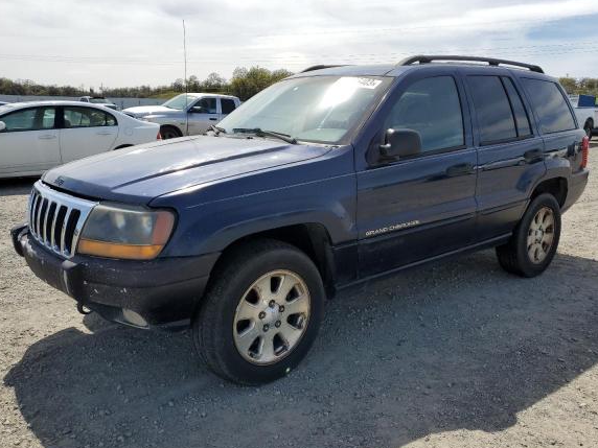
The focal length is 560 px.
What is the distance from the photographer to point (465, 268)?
5406 mm

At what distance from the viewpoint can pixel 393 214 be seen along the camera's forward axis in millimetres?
3677

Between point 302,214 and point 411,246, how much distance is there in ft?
3.44

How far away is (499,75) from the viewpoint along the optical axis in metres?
4.72

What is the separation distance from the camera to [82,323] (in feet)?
13.3

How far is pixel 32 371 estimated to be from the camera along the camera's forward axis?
338cm

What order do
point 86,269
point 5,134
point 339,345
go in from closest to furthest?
point 86,269
point 339,345
point 5,134

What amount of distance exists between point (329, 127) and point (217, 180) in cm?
103

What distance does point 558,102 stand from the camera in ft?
17.6

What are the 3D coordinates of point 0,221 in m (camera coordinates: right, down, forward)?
(-3.74, -0.03, 7.07)

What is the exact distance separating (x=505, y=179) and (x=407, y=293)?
1.24 metres

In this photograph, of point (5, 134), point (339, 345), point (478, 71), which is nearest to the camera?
point (339, 345)

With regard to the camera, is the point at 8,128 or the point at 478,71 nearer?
the point at 478,71

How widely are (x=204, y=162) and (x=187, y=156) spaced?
0.82ft

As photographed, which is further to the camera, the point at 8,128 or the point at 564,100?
the point at 8,128

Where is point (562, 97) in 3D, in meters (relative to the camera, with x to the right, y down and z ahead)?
(2.58, -1.24, 5.45)

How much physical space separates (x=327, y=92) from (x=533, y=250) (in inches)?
99.3

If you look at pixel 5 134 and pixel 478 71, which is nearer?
pixel 478 71

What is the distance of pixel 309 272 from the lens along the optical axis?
3.25 metres

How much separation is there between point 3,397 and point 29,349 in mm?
582

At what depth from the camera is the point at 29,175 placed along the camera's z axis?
9813 mm

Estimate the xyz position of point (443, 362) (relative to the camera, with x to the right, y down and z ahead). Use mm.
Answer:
(922, 885, 3544)

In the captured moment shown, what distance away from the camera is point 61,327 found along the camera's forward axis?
157 inches
